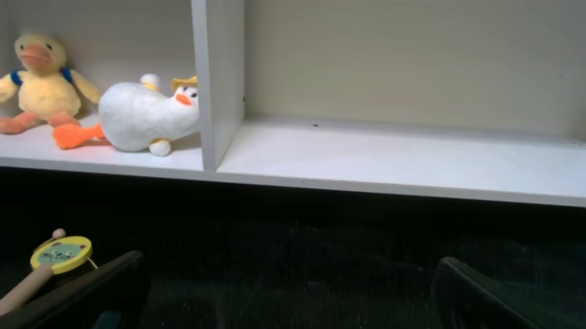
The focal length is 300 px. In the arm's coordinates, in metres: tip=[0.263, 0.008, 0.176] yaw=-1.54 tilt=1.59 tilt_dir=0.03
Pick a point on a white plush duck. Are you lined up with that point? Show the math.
White plush duck: pixel (147, 119)
Going straight down, the gripper lands: below the image
Gap right in the image ≈ -0.154 m
Gap up in the image ≈ 0.225 m
Image right, in the arm's axes = (cos(yaw), sin(yaw)) = (cos(-1.54), sin(-1.54)) = (0.031, -1.000)
Image up, in the arm's axes = (-sin(yaw), cos(yaw)) = (1.000, 0.031)
Move = gap right × image right + gap up × image up = -0.154 × (0.031, -1.000) + 0.225 × (1.000, 0.031) = (0.220, 0.161) m
New position = tip + move = (0.263, 0.008) + (0.220, 0.161) = (0.483, 0.169) m
Distance to move = √(0.220² + 0.161²) = 0.273 m
Lined up (within 0.02 m)? 0.273 ≥ 0.02, so no
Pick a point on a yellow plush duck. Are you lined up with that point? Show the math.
Yellow plush duck: pixel (49, 101)
Going straight down, the gripper lands: below the image
Gap right in the image ≈ -0.312 m
Gap up in the image ≈ 0.294 m
Image right, in the arm's axes = (cos(yaw), sin(yaw)) = (cos(-1.54), sin(-1.54)) = (0.031, -1.000)
Image up, in the arm's axes = (-sin(yaw), cos(yaw)) = (1.000, 0.031)
Move = gap right × image right + gap up × image up = -0.312 × (0.031, -1.000) + 0.294 × (1.000, 0.031) = (0.284, 0.321) m
New position = tip + move = (0.263, 0.008) + (0.284, 0.321) = (0.547, 0.329) m
Distance to move = √(0.284² + 0.321²) = 0.429 m
Lined up (within 0.02 m)? 0.429 ≥ 0.02, so no
